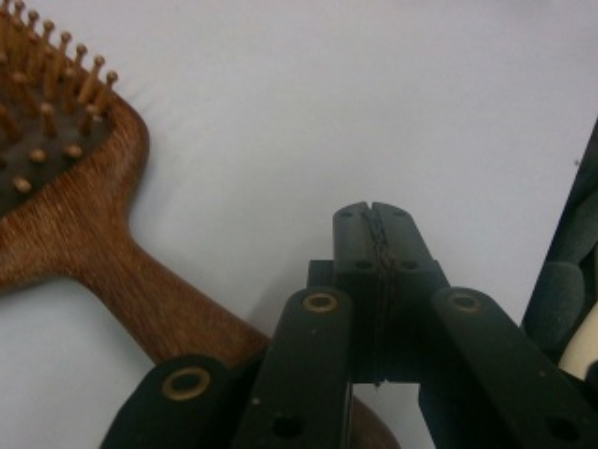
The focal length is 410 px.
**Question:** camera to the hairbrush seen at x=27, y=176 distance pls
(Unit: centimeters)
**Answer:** 12.2 cm

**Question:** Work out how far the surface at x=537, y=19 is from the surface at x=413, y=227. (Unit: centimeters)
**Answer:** 17.0 cm

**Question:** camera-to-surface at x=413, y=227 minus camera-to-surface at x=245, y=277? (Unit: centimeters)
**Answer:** -3.6 cm

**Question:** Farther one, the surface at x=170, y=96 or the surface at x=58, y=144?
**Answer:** the surface at x=170, y=96

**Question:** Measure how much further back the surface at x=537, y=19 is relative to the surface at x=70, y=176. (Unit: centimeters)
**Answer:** 6.8 cm

